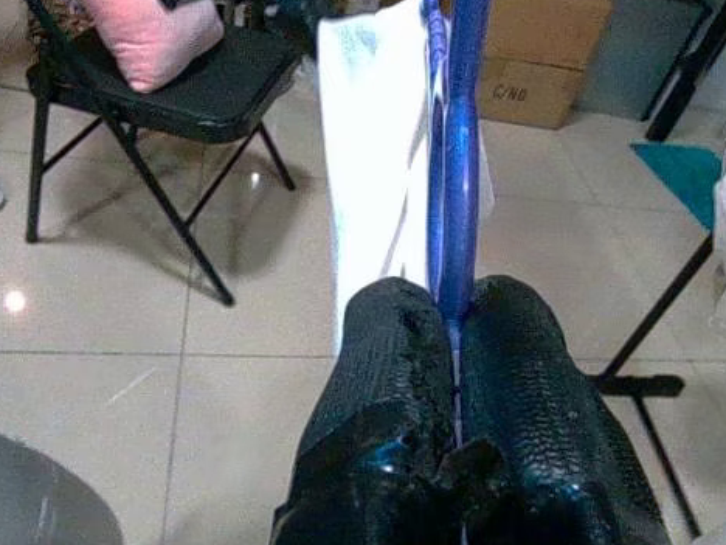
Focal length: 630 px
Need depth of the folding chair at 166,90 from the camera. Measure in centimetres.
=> ~98.4 centimetres
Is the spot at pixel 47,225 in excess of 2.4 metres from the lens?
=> No
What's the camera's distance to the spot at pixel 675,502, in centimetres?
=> ~102.3 centimetres
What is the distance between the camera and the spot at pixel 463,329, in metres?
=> ~0.089 metres
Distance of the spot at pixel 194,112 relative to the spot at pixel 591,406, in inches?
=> ~38.2 inches
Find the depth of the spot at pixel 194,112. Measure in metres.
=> ~0.959 metres
